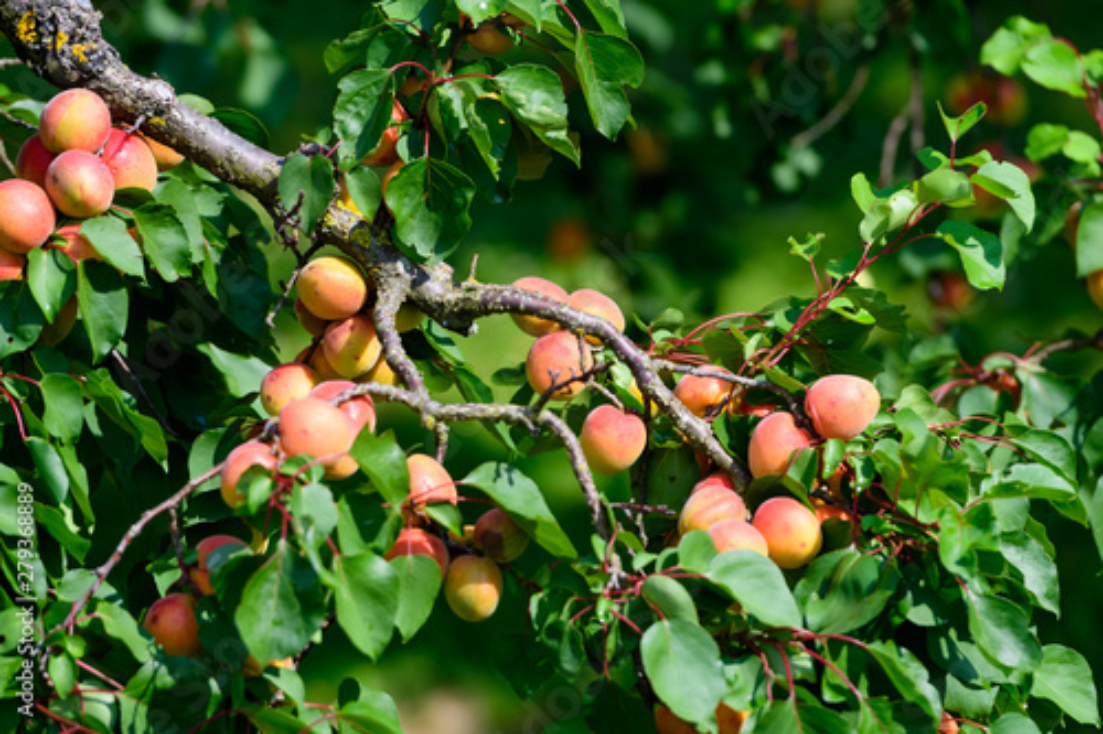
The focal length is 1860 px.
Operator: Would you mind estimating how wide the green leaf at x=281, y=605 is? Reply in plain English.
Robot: Looks like 5.7cm.
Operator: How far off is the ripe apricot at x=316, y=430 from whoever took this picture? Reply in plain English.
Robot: It's roughly 111.1cm from the lens.
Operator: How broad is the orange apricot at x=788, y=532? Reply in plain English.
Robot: Looks like 4.7cm.
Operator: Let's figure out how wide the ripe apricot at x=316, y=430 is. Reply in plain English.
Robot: I'd estimate 4.6cm.
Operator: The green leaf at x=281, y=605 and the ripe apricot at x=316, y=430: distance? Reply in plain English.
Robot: About 11.2cm, straight-line.
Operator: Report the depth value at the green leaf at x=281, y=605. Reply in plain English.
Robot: 105.8cm from the camera.
